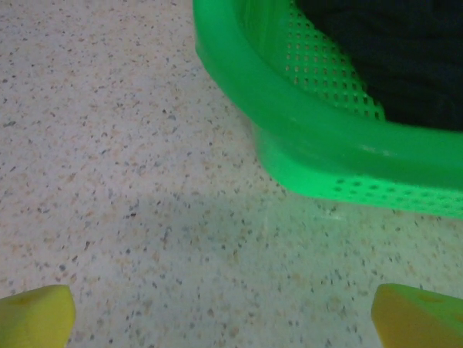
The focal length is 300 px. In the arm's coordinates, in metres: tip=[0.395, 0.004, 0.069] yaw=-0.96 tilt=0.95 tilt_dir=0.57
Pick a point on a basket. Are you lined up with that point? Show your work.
Basket: at (308, 146)
Going straight down, the gripper lands at: (215, 317)
Offset right in the image ≈ 0.022 m
Offset up in the image ≈ 0.035 m
Image right, in the arm's axes = (cos(yaw), sin(yaw)) = (cos(-0.96), sin(-0.96)) = (0.574, -0.819)
Image up, in the arm's axes = (-sin(yaw), cos(yaw)) = (0.819, 0.574)
Move = offset right × image right + offset up × image up = 0.022 × (0.574, -0.819) + 0.035 × (0.819, 0.574) = (0.041, 0.002) m
Goal = tip + move = (0.395, 0.004) + (0.041, 0.002) = (0.436, 0.006) m
Length of the move = √(0.041² + 0.002²) = 0.041 m
Lined up (within 0.02 m)? 0.041 ≥ 0.02, so no
